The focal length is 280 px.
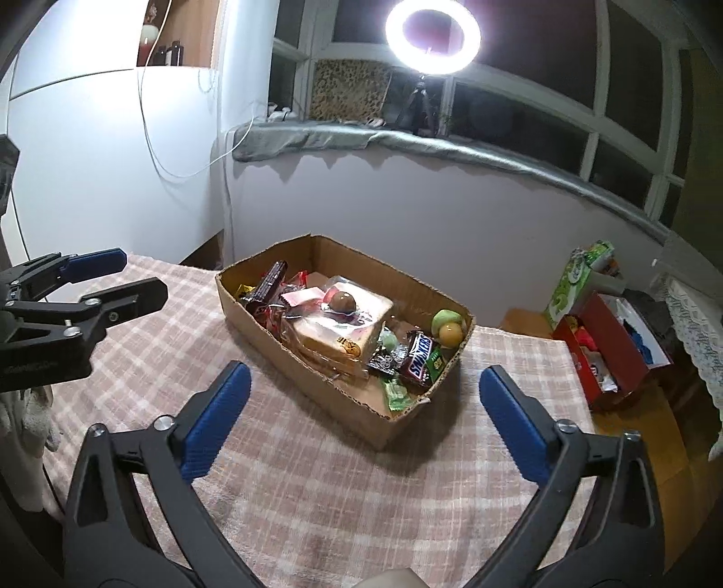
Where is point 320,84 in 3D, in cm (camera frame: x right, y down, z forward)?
(-20.7, -98.3, 109.6)

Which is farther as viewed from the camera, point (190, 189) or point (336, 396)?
point (190, 189)

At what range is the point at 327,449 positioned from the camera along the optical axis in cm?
21.1

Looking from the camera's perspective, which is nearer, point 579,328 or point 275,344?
point 275,344

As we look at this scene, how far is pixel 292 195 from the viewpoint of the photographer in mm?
743

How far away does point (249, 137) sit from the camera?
65.6 centimetres

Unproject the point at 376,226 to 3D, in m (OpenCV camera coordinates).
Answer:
(0.038, -0.163, 0.753)

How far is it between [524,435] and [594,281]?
828mm

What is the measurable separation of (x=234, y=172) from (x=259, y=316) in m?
0.64

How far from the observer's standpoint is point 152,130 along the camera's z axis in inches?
16.43

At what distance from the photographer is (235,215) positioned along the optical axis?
2.638 feet

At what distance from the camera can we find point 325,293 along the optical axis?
0.32m

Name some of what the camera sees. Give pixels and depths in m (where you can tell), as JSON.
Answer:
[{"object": "worktop", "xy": [316, 488], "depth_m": 0.179}, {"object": "ring light", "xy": [432, 35]}]

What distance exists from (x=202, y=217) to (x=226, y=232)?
133 millimetres

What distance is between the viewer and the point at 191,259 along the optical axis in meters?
0.81

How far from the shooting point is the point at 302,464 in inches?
7.72

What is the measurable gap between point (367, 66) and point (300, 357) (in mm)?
1345

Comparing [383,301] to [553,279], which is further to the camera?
[553,279]
